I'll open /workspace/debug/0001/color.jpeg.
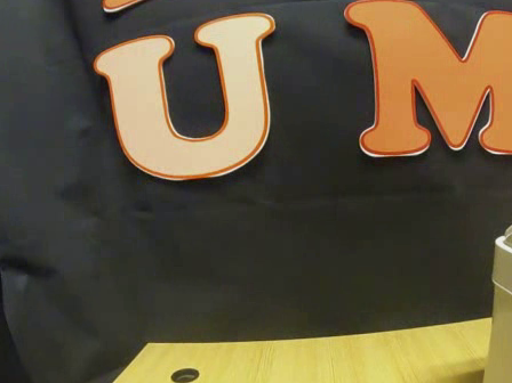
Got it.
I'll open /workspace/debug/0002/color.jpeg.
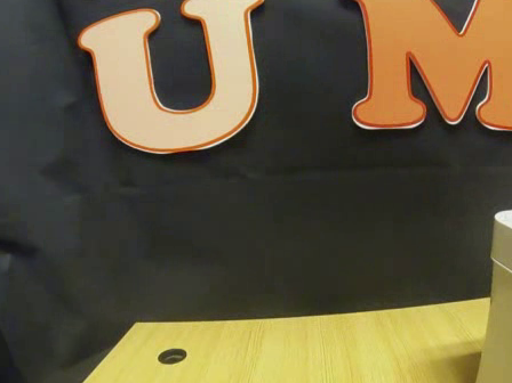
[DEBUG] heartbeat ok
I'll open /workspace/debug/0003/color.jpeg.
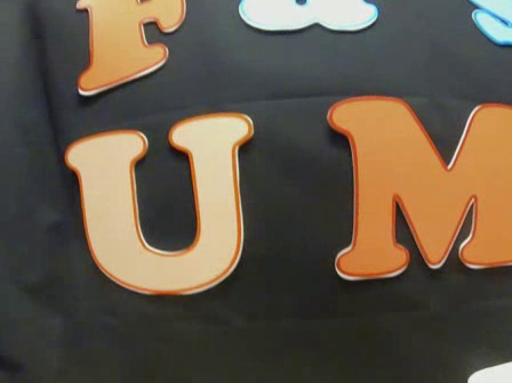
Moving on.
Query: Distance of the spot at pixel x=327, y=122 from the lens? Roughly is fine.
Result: 52 centimeters.
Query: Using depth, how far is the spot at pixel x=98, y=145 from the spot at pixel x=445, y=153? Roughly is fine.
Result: 53 centimeters.
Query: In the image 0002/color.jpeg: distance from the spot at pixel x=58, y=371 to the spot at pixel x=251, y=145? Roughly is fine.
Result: 60 centimeters.
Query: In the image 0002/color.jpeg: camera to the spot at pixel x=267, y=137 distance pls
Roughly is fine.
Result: 54 centimeters.
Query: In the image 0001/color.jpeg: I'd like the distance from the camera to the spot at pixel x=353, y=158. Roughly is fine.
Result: 54 centimeters.
